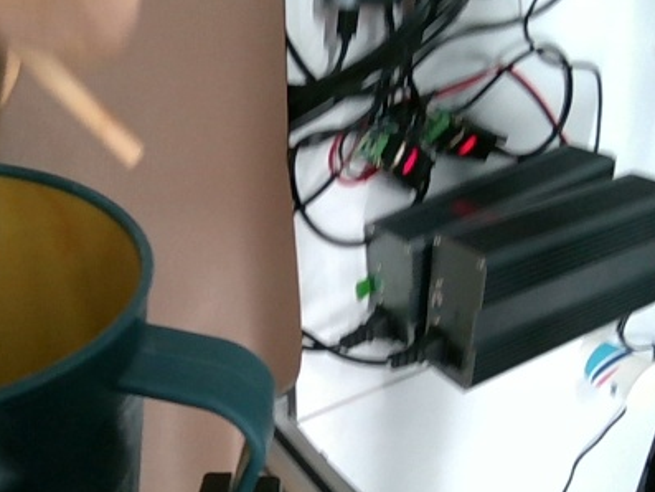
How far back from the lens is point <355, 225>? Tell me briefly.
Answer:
About 53.8cm from the camera.
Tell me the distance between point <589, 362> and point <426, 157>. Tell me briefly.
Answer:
~44.8cm
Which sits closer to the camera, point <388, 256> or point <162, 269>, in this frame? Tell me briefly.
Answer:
It's point <162, 269>.
